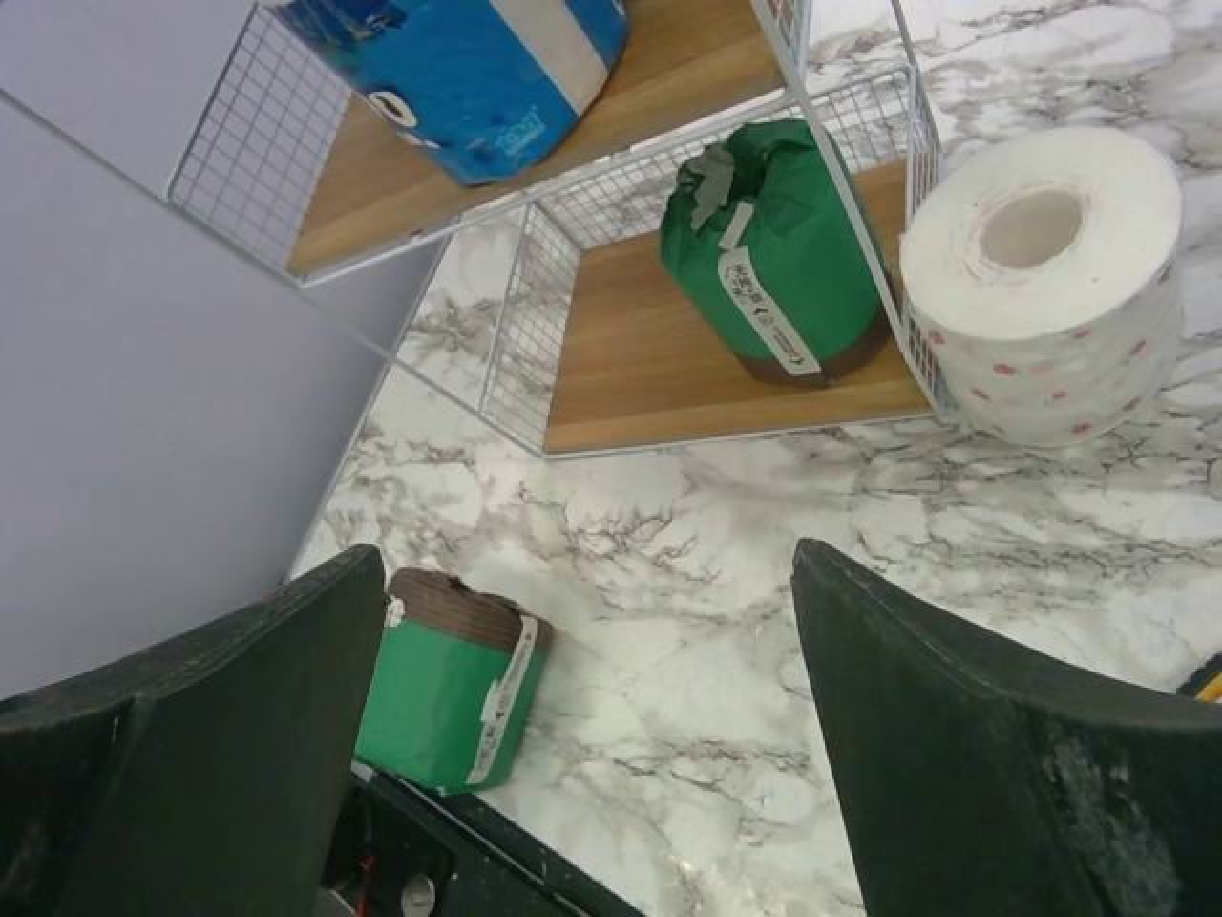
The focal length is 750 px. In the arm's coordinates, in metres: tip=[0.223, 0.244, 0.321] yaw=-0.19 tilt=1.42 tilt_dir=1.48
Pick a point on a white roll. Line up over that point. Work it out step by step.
White roll: pixel (1041, 287)
Going straight down, the gripper lands at: (938, 752)
Offset right in the image ≈ 0.103 m
Offset up in the image ≈ 0.162 m
Image right, in the arm's axes = (cos(yaw), sin(yaw)) = (cos(-0.19), sin(-0.19)) = (0.982, -0.189)
Image up, in the arm's axes = (-sin(yaw), cos(yaw)) = (0.189, 0.982)
Move = offset right × image right + offset up × image up = 0.103 × (0.982, -0.189) + 0.162 × (0.189, 0.982) = (0.132, 0.140) m
Target = tip + move = (0.223, 0.244) + (0.132, 0.140) = (0.355, 0.384) m
Length of the move = √(0.132² + 0.140²) = 0.192 m
Lined up before the move (within 0.02 m)? 0.192 ≥ 0.02, so no
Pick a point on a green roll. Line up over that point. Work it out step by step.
Green roll: pixel (760, 249)
Going straight down, the gripper lands at: (938, 752)
Offset right in the image ≈ -0.009 m
Offset up in the image ≈ 0.225 m
Image right, in the arm's axes = (cos(yaw), sin(yaw)) = (cos(-0.19), sin(-0.19)) = (0.982, -0.189)
Image up, in the arm's axes = (-sin(yaw), cos(yaw)) = (0.189, 0.982)
Move = offset right × image right + offset up × image up = -0.009 × (0.982, -0.189) + 0.225 × (0.189, 0.982) = (0.034, 0.223) m
Target = tip + move = (0.223, 0.244) + (0.034, 0.223) = (0.257, 0.467) m
Length of the move = √(0.034² + 0.223²) = 0.226 m
Lined up before the move (within 0.02 m)? 0.226 ≥ 0.02, so no
